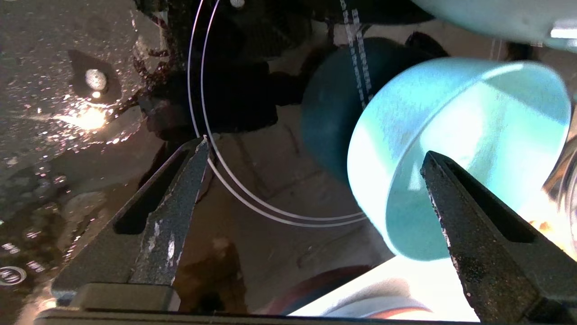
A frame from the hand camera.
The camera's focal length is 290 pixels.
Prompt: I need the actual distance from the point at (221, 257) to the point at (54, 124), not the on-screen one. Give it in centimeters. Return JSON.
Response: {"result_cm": 11.5}

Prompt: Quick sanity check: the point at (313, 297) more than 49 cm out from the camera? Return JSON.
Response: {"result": false}

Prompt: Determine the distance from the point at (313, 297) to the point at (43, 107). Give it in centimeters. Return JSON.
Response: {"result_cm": 21.7}

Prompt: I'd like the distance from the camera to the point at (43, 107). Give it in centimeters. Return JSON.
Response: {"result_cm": 11.9}

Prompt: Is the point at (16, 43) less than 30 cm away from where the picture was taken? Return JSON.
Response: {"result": true}

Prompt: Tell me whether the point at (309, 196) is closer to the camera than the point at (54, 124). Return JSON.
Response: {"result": false}

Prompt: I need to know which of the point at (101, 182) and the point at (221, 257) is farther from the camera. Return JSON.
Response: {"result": "point at (221, 257)"}

